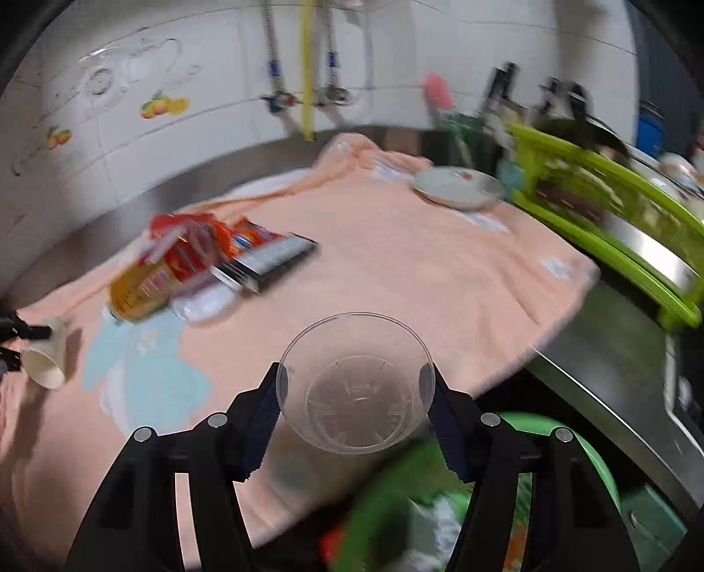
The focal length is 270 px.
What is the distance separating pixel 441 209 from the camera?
422 millimetres

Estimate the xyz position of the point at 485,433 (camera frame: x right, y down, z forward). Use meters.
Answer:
(0.041, 0.041, 0.067)

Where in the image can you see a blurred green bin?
(440, 497)

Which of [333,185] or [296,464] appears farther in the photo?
[333,185]

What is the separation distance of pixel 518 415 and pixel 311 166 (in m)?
0.618

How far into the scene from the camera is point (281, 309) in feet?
0.889

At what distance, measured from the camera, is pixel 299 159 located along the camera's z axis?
55.2 cm

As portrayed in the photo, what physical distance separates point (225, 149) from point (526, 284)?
58.1 centimetres

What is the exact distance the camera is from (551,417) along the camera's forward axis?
0.203 m

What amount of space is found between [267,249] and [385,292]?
0.144m

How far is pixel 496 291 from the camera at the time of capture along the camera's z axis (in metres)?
0.264

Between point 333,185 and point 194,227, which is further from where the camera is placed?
point 333,185

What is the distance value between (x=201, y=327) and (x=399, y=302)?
210mm

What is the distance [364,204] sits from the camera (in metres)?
0.447

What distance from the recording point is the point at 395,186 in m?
0.503

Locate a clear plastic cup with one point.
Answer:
[356, 383]

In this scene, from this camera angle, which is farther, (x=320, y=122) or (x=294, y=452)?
(x=320, y=122)

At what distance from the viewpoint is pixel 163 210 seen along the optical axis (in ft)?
1.391

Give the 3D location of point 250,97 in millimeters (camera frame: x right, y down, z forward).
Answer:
(-209, -418, 420)
